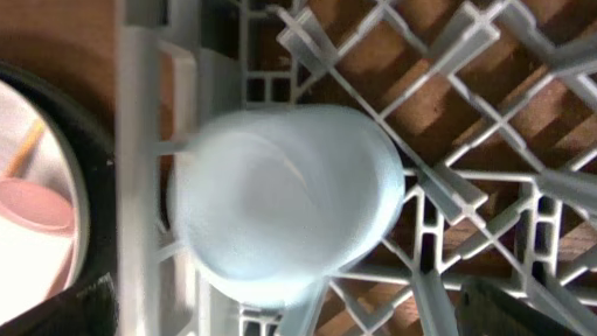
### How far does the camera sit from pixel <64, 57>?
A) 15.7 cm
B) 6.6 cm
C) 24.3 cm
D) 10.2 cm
C) 24.3 cm

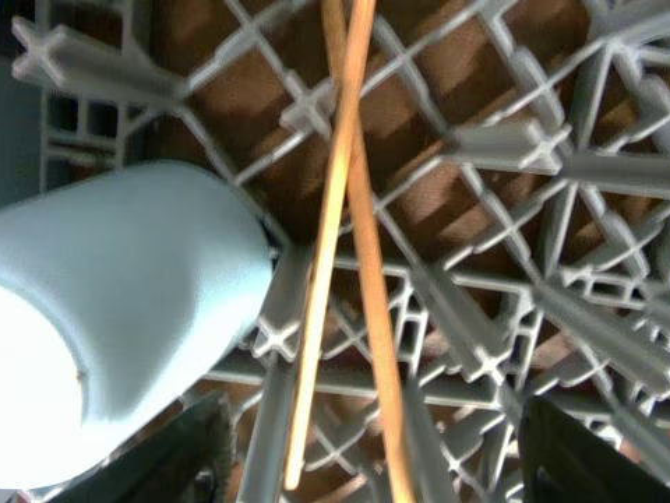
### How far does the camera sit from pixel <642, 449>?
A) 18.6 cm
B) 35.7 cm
A) 18.6 cm

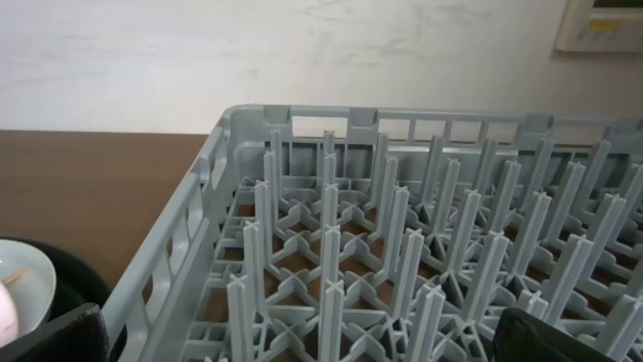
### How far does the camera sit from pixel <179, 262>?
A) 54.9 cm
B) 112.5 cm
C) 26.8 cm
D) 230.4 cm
C) 26.8 cm

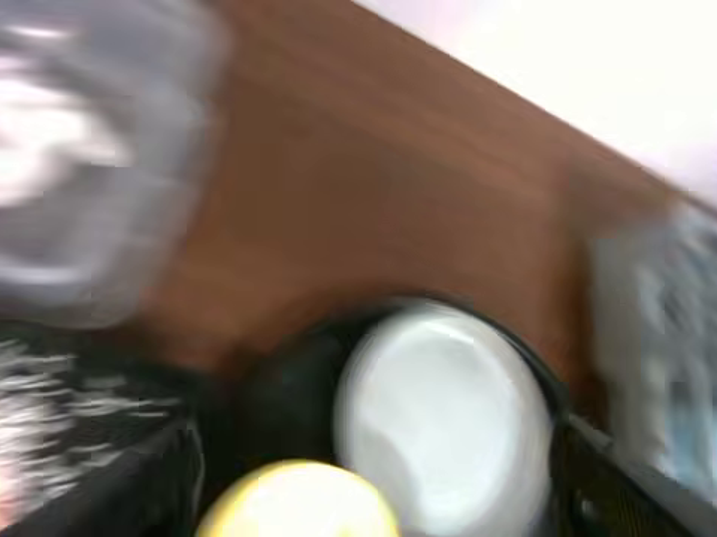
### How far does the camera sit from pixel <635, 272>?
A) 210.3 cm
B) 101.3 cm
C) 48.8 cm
C) 48.8 cm

